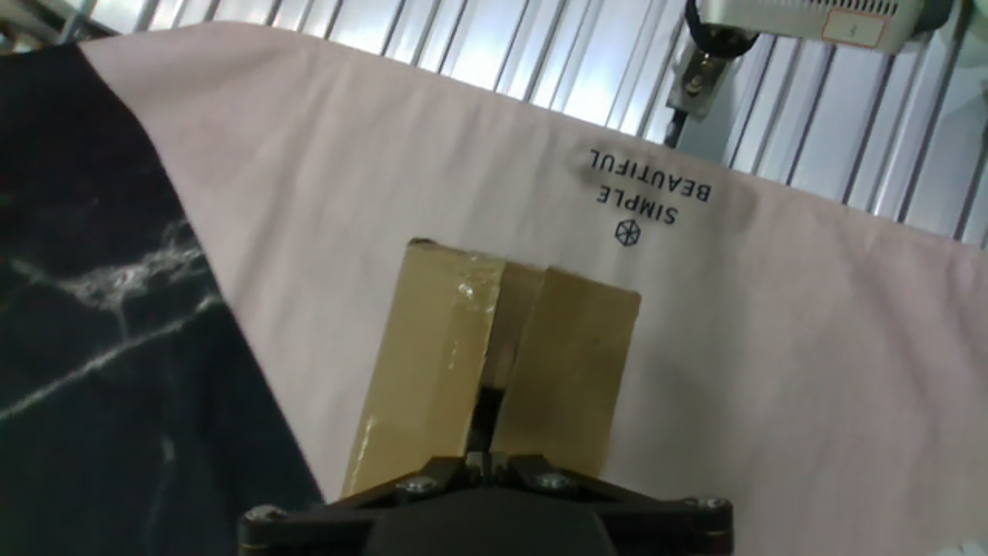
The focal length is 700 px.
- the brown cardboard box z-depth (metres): 0.30
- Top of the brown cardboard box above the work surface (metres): 0.16
